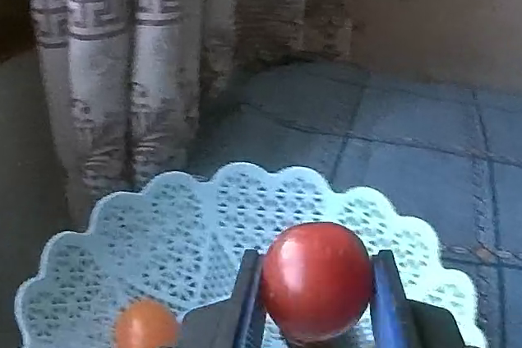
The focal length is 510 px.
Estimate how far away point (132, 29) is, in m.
0.29
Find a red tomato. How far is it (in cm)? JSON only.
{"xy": [317, 278], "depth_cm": 10.7}
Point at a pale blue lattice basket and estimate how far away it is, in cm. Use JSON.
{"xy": [171, 241], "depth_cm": 29.0}
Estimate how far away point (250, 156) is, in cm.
39.9
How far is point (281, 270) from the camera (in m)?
0.11
